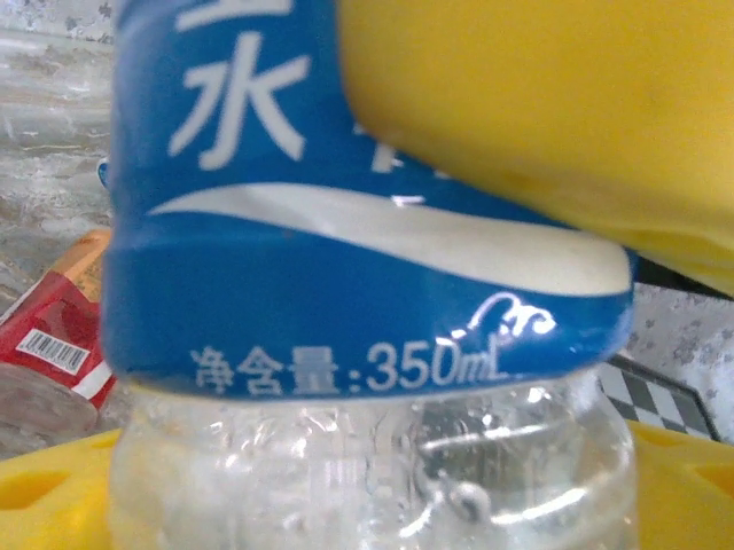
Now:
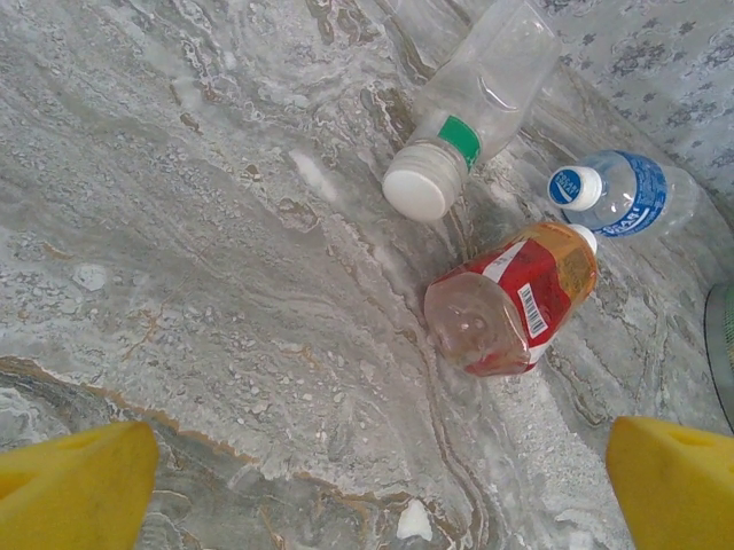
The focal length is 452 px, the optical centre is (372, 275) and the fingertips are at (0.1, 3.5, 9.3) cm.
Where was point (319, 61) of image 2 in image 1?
out of view
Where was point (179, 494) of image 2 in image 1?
out of view
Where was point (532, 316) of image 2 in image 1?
[63, 354]
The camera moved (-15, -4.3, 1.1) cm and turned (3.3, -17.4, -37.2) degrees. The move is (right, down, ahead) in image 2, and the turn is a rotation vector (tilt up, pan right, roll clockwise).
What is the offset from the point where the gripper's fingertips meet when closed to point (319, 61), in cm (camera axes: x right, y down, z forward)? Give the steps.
Same point in image 1: out of view, so can't triangulate
Estimated depth ≈ 25.8 cm
Right of the camera ≈ -3.1 cm
Down from the camera ≈ -12.4 cm
From the fingertips = (right, down, depth) - fingertips = (-3.1, -12.4, 25.8) - (0.1, 3.5, 9.3) = (-3.2, -15.9, 16.5) cm
If I closed now, would that point be between the fingertips? no
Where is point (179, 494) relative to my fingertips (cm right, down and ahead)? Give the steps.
Same point in image 1: out of view, so can't triangulate
Estimated depth ≈ 16.3 cm
Right of the camera ≈ -7.1 cm
Down from the camera ≈ 8.0 cm
From the fingertips = (right, down, depth) - fingertips = (-7.1, 8.0, 16.3) - (0.1, 3.5, 9.3) = (-7.2, 4.5, 7.0) cm
If I closed now, would that point be between the fingertips? no
